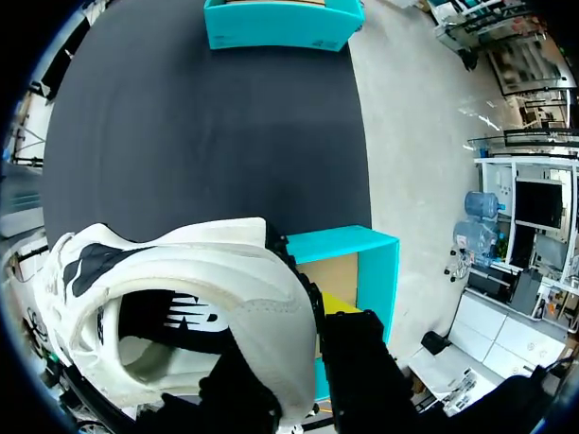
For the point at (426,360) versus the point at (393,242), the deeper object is the point at (426,360).
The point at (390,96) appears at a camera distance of 1203 millimetres.
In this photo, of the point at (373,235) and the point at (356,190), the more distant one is the point at (356,190).
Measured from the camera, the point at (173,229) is 341 millimetres away.
